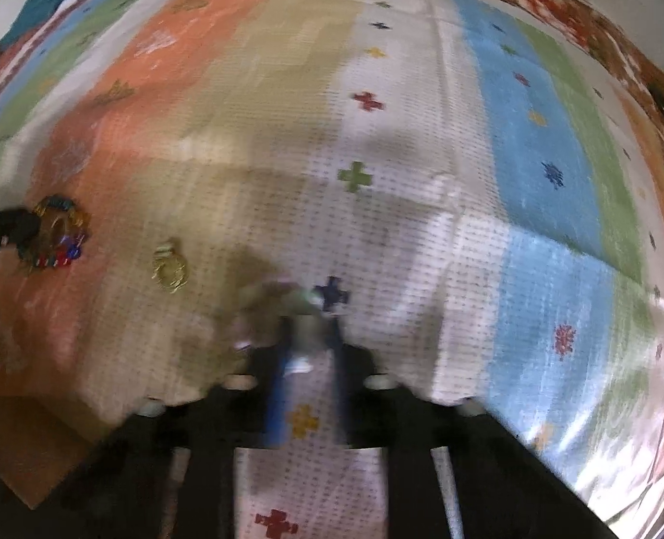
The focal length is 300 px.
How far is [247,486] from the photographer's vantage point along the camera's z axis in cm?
10.1

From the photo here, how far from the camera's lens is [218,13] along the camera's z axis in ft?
0.58

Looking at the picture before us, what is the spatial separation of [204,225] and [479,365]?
0.15 metres

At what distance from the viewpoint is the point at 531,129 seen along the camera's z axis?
0.17 m

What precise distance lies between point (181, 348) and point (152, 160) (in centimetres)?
10.5

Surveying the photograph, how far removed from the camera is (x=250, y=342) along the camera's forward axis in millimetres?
118

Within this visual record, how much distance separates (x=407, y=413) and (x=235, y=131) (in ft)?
0.50

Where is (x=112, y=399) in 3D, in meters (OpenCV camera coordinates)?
(-0.106, 0.066, 0.104)

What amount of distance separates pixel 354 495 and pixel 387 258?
0.11 m

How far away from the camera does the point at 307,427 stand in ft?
0.36

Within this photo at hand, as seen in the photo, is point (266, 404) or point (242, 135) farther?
point (242, 135)

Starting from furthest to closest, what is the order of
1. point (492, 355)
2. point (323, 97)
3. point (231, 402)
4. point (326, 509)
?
point (323, 97), point (492, 355), point (326, 509), point (231, 402)

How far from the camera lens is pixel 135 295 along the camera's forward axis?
0.12 m

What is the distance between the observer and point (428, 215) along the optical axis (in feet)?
0.45

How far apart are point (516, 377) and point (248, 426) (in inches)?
5.15

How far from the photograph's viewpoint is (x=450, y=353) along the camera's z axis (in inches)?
4.87

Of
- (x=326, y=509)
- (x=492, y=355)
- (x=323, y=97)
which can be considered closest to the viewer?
(x=326, y=509)

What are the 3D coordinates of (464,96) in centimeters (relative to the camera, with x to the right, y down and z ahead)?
(9.6, -12.1, 16.8)

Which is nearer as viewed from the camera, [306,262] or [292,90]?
[306,262]

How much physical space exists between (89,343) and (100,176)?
0.325ft

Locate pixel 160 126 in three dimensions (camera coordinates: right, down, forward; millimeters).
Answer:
(-103, -86, 142)

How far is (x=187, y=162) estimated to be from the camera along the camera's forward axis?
0.14 metres

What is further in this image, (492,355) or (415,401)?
(492,355)
